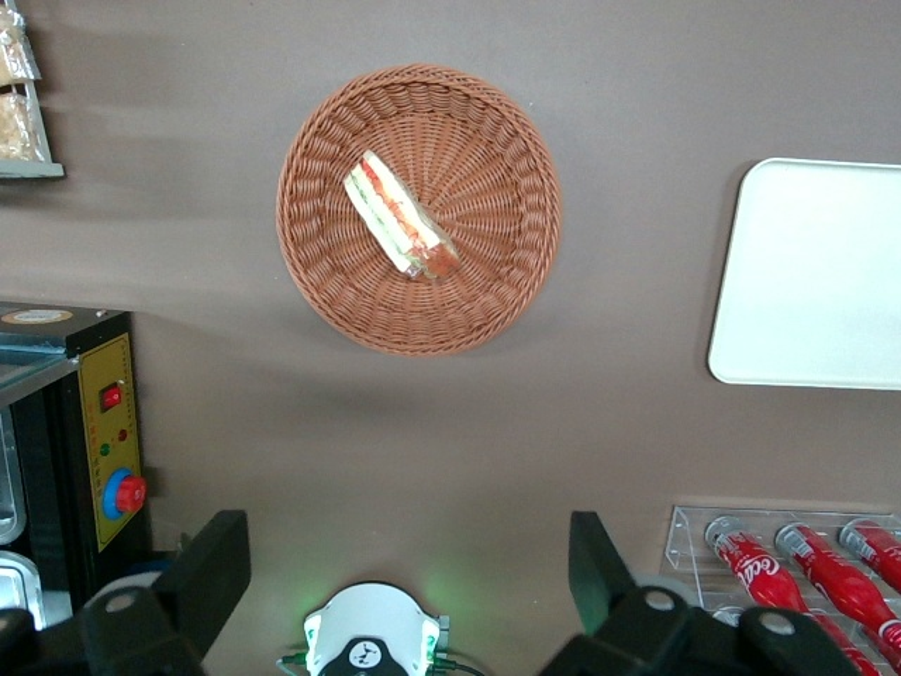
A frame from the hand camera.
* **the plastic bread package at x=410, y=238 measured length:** 146 millimetres
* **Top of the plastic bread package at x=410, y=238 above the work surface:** 132 millimetres
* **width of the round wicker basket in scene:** 290 millimetres
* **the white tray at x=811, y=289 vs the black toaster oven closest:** the black toaster oven
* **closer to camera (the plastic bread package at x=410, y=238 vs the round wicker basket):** the plastic bread package
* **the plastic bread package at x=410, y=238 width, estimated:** 52 millimetres
